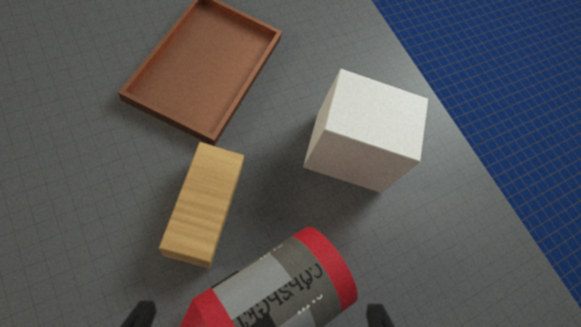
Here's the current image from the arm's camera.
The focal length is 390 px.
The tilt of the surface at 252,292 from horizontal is 24 deg.
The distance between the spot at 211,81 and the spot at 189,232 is 15.4cm.
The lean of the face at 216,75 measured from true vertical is 90 deg.
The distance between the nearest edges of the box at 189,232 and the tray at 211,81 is 1.3cm.
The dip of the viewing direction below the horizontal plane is 64 deg.
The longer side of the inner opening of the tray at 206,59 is 13.4cm.
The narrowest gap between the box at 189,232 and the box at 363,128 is 5.6cm.
